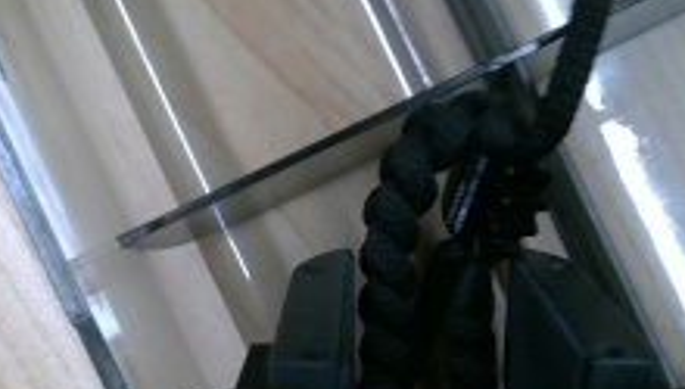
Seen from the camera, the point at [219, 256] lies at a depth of 119mm.
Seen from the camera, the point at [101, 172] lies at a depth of 120mm.
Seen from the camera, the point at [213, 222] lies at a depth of 117mm.
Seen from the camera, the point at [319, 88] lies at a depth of 121mm.
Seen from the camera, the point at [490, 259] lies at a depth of 94mm.
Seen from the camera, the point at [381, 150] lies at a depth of 107mm.
